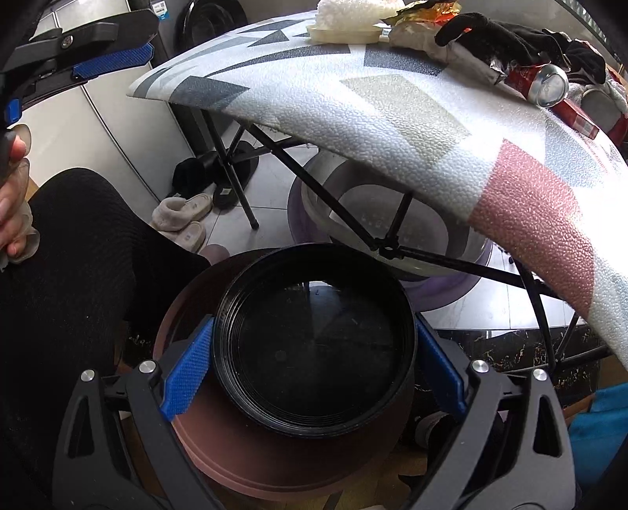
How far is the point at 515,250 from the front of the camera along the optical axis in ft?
0.25

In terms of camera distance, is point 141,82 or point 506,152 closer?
point 506,152

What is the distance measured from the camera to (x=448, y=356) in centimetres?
7.6

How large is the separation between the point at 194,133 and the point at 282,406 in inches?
37.85

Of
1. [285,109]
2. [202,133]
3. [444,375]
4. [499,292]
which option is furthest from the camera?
[202,133]

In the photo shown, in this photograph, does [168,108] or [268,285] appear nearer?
[268,285]

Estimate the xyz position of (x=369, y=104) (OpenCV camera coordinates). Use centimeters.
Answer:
(3.0, -7.9, 11.1)

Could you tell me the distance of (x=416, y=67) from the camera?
14.5 cm

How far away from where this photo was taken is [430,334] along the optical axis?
0.09 m

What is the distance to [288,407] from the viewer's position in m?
0.10

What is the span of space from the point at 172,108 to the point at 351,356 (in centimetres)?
95.9

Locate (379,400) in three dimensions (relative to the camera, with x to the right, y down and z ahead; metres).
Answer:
(0.028, 0.064, 0.087)

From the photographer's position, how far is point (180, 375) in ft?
0.23

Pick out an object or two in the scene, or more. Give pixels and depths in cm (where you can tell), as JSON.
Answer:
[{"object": "purple basin", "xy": [443, 294], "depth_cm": 43.7}, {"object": "round black tub", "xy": [314, 348], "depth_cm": 11.5}, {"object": "glove", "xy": [510, 35]}, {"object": "red can", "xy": [543, 84]}, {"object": "red box", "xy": [577, 116]}, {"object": "brown bin", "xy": [251, 455]}]

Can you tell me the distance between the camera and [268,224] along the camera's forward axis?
69.1 cm

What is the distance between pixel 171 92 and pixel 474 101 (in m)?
0.27

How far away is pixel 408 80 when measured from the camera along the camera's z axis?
12.9 cm

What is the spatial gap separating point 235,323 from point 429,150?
0.417 ft
